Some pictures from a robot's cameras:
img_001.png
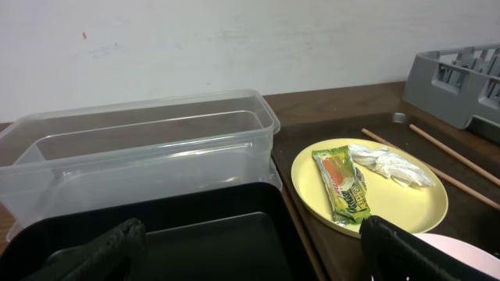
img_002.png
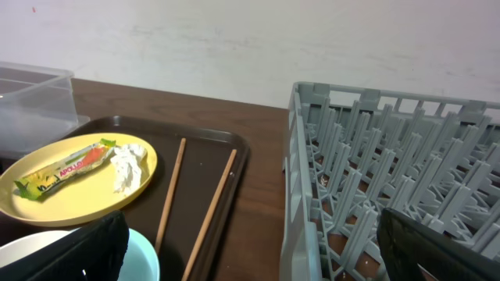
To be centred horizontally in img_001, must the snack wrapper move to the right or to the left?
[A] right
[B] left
B
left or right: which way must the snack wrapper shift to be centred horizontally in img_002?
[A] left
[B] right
B
